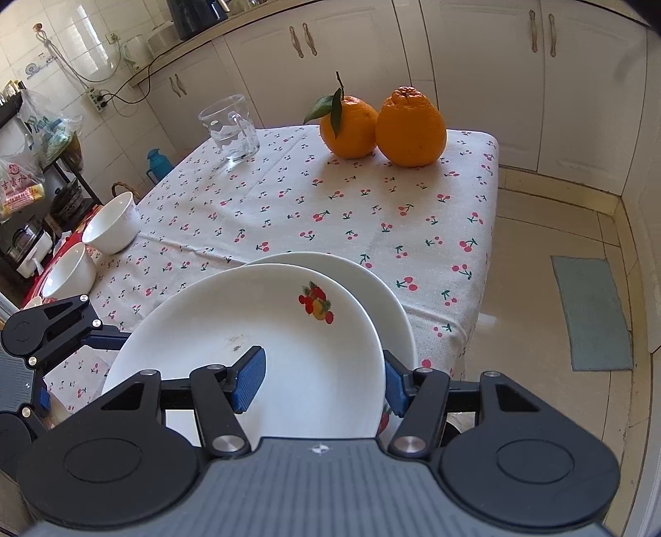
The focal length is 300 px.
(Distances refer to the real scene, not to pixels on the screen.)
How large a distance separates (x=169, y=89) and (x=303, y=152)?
1.548 m

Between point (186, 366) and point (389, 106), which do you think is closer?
point (186, 366)

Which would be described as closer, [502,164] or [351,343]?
[351,343]

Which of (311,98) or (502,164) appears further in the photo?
(311,98)

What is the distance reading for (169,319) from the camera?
0.592 ft

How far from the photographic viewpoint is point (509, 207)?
3.106 ft

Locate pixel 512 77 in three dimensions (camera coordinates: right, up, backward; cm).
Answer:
(59.9, 64.5, -65.6)

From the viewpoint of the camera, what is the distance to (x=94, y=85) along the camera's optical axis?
1139 mm

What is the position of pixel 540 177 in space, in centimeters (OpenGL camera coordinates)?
(81.0, 39.3, -87.0)

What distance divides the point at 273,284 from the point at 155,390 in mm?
108

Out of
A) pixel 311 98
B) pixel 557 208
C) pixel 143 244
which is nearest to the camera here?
pixel 143 244

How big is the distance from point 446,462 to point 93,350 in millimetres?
388

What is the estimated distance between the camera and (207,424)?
62 millimetres

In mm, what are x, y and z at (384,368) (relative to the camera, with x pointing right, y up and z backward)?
(25, -33, -116)

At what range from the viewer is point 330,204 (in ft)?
1.060

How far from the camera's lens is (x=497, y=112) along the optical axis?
0.790 metres

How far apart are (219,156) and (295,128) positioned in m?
0.148

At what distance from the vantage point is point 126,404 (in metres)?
0.072

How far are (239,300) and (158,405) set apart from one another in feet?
0.389

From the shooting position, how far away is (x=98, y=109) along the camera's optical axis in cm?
121.2

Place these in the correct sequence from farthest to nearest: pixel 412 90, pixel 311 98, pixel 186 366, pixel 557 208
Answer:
pixel 311 98, pixel 557 208, pixel 412 90, pixel 186 366

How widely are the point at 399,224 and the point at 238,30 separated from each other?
125.3 centimetres

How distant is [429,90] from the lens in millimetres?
860
